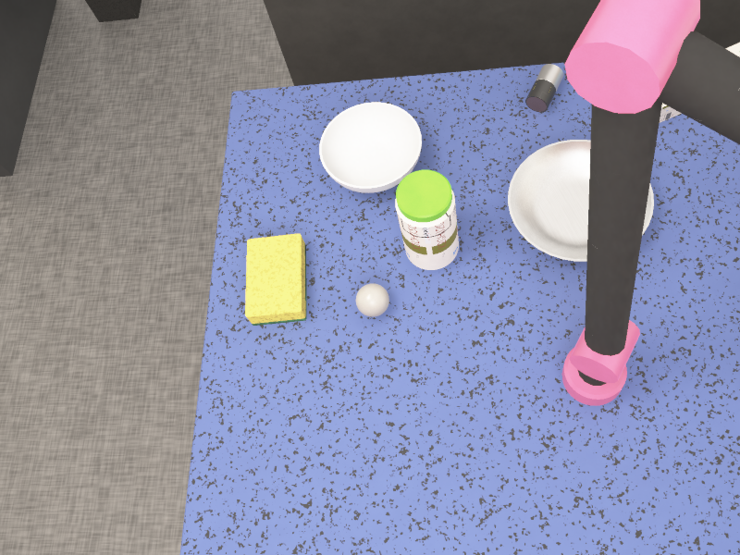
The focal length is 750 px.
the jar located at <427, 219> range from camera (millimetres) ... 866
the ball located at <372, 300> depth value (millimetres) ... 936
the bowl located at <370, 147> depth from viewpoint (millimetres) ... 1079
lens-to-point at <547, 356> distance (millimetres) ... 915
range to the battery located at <544, 88> (millimetres) ... 1043
more remote of the point at <275, 236> and the point at <608, 15> ... point at <275, 236>
the point at <106, 75> distance from lens (millimetres) ... 2099
